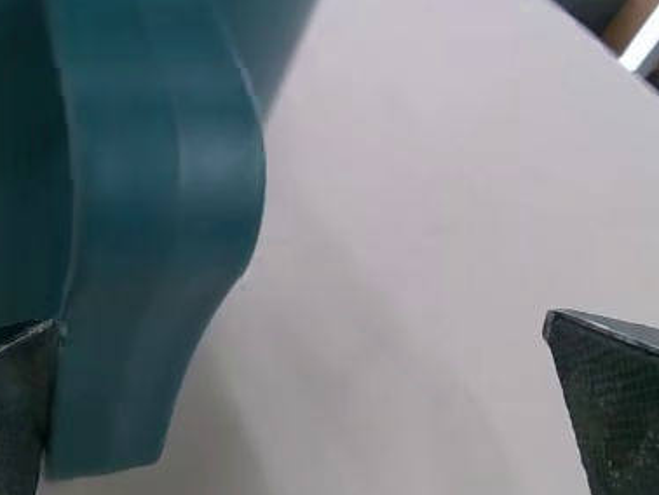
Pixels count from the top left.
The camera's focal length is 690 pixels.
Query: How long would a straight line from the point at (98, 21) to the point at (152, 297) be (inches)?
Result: I get 1.1 inches.
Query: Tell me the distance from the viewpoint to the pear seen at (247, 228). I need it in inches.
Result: No pear in view, so I can't say.
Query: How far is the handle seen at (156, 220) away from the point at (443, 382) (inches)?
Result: They're about 4.2 inches apart.
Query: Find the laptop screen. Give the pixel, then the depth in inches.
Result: I don't see any laptop screen in this image.
